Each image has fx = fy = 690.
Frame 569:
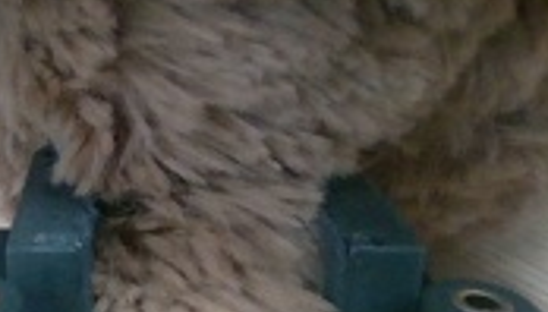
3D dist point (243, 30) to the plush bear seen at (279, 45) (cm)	0.5
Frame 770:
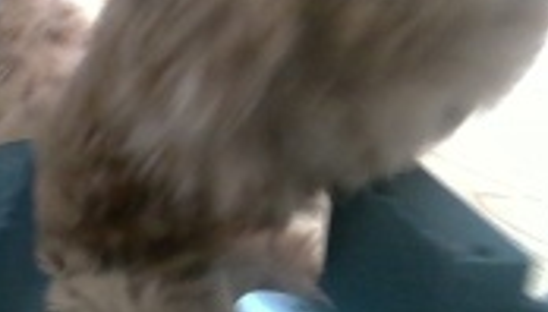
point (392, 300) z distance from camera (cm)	8.6
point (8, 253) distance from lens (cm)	7.5
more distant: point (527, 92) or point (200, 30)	point (527, 92)
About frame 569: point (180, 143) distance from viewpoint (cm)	7.8
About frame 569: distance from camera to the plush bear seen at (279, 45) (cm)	7.9
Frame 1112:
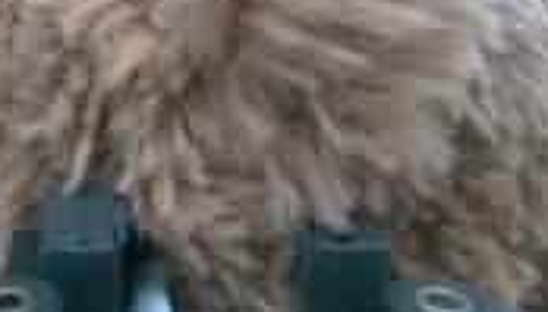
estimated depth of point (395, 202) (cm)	9.0
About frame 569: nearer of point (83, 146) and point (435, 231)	point (83, 146)
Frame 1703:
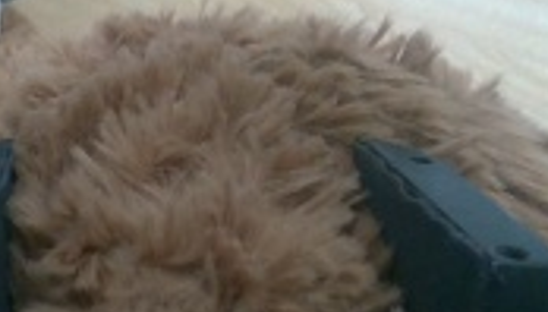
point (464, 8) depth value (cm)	31.3
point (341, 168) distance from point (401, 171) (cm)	1.3
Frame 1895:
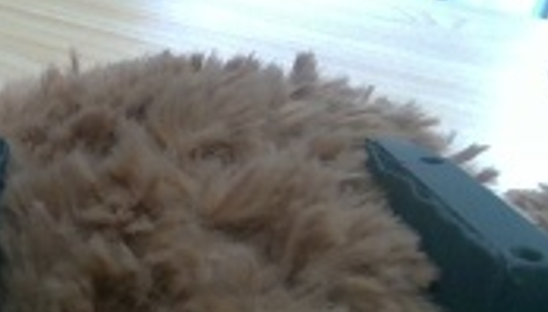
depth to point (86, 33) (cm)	38.6
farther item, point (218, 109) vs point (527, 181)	point (527, 181)
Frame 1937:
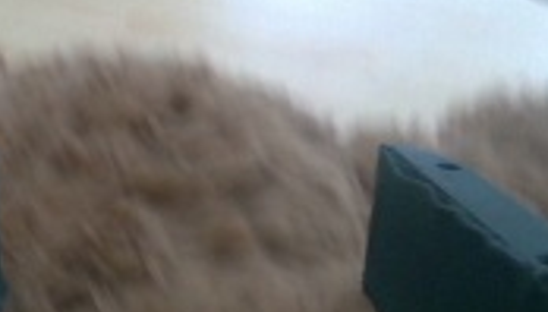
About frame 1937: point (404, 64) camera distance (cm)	37.2
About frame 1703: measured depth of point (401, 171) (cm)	10.0
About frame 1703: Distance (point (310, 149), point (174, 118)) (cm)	2.2
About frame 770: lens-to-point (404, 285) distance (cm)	8.4
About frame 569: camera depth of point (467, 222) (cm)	10.5
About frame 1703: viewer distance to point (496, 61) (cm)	28.7
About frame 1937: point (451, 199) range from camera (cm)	8.9
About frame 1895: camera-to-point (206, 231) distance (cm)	9.0
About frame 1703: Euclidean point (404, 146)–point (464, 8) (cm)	21.5
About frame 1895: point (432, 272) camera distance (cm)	8.9
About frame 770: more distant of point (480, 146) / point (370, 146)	point (480, 146)
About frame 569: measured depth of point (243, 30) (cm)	7.5
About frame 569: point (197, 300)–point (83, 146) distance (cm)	2.2
